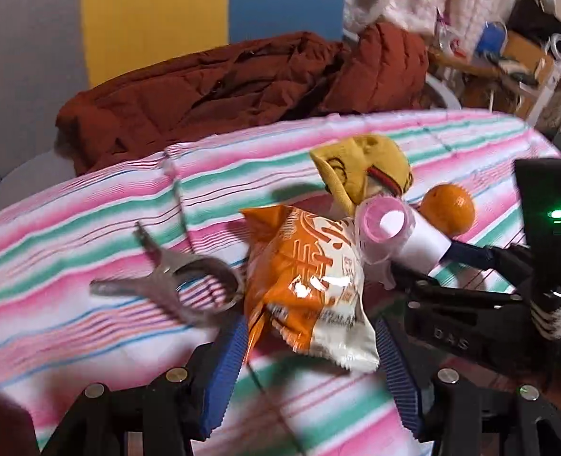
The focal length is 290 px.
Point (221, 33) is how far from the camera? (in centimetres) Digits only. 63.4
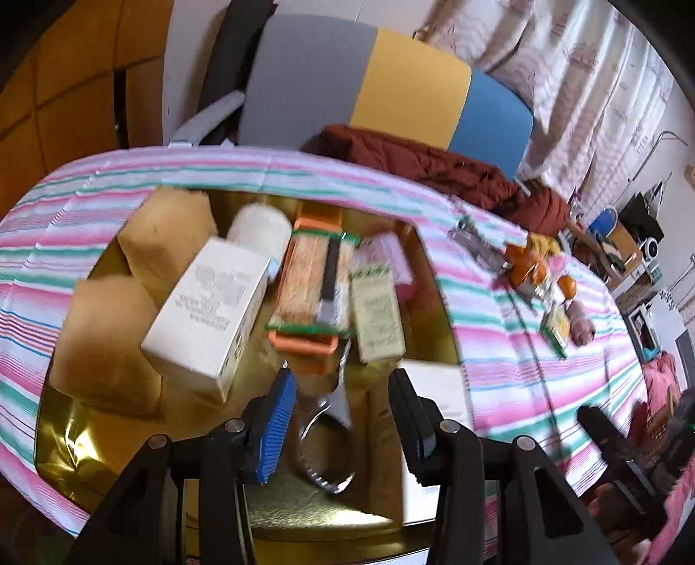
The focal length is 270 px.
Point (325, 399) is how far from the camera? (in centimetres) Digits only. 18.1
